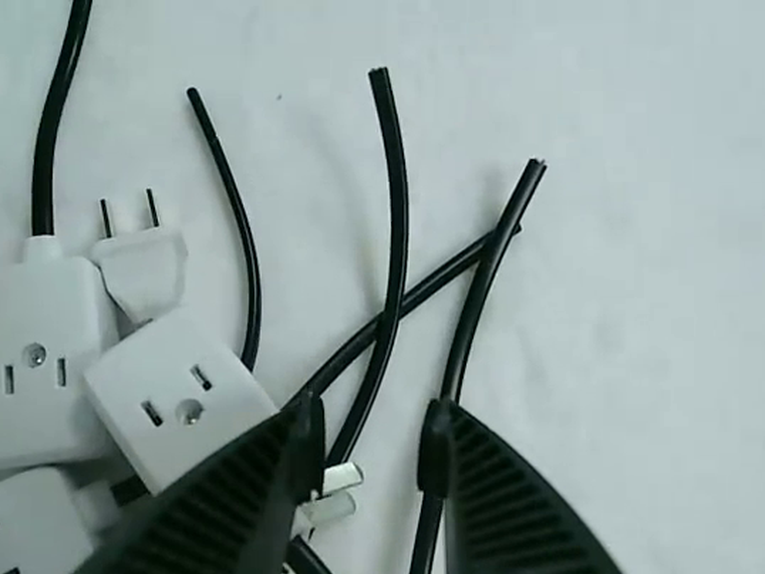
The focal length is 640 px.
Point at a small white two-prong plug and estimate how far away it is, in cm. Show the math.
Pixel: (140, 272)
Opposite edges: (102, 272), (179, 233)
Apparent size = √((179 - 102)² + (272 - 233)²) = 86 px
Physical size ≈ 2.2 cm
Distance from the camera = focal length · physical size / apparent size = 640 · 2.2 / 86 = 16.4 cm
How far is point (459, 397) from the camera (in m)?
0.177
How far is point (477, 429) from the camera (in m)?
0.125
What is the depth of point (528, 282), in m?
0.185
